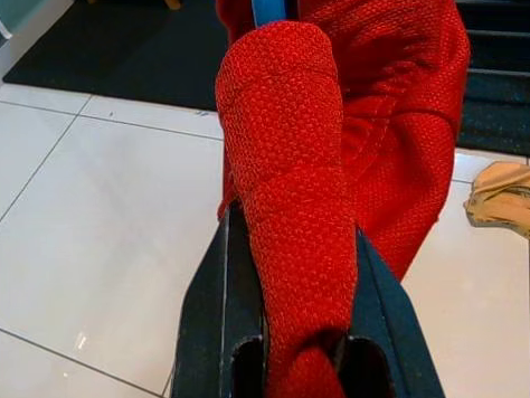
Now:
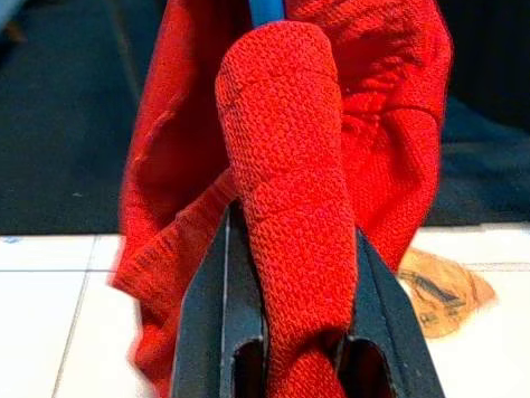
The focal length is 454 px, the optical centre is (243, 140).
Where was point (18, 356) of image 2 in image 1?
[203, 197]
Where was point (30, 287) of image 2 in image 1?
[215, 150]
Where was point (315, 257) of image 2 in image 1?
moved
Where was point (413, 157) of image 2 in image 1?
moved
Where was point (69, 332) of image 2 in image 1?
hidden
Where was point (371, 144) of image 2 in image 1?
moved
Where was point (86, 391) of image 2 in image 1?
hidden
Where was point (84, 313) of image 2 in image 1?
hidden
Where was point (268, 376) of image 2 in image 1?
on the gripper
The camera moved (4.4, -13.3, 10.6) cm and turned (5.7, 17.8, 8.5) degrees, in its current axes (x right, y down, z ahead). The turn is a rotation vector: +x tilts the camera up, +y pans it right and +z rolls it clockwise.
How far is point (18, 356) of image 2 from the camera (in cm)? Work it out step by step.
In image 1: (203, 197)
Lens distortion: small
With the camera's turn undone = (203, 197) rotated by (-5.7, -17.8, -8.5) degrees = (64, 267)
Shift in y = 267 - 356 = -89 px
Pixels from centre = 267 - 140 = 127 px
Depth = (focal length × move down - pixels from centre × move ahead) / shift = (454 × (-13.3) - 127 × 10.6) / (-89) = (-6038.2 - 1346.2) / (-89) = -7384.4 / (-89) = 83.0 cm
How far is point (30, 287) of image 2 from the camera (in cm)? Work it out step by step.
In image 1: (215, 150)
Lens distortion: small
With the camera's turn undone = (215, 150) rotated by (-5.7, -17.8, -8.5) degrees = (71, 213)
Shift in y = 213 - 287 = -74 px
Pixels from centre = 213 - 140 = 73 px
Depth = (focal length × move down - pixels from centre × move ahead) / shift = (454 × (-13.3) - 73 × 10.6) / (-74) = (-6038.2 - 773.8) / (-74) = -6812 / (-74) = 92.1 cm
